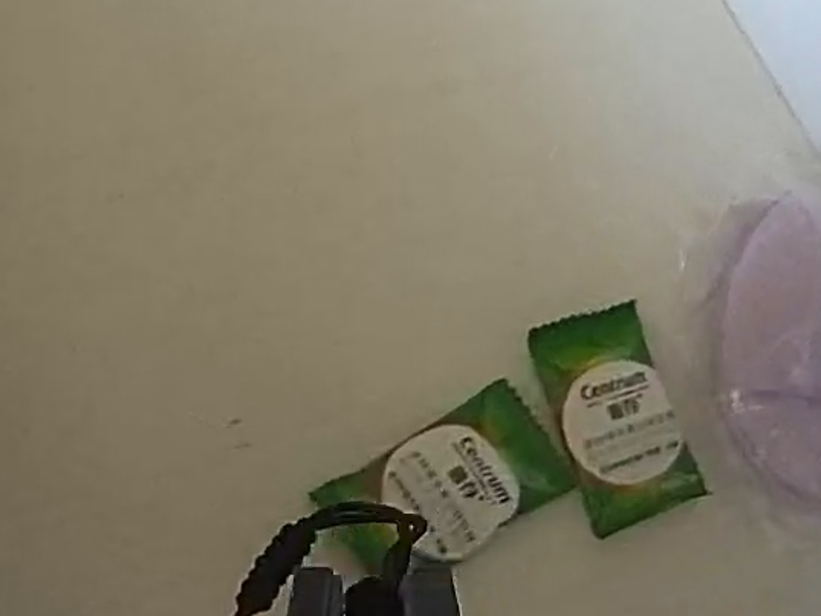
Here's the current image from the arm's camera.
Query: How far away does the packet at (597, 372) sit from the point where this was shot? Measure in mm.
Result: 232 mm from the camera.
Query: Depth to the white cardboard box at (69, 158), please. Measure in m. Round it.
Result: Its depth is about 0.23 m.
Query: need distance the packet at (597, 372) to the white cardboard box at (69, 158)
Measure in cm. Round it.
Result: Best guess: 14 cm.
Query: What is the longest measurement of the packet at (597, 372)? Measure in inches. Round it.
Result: Estimated 2 in.
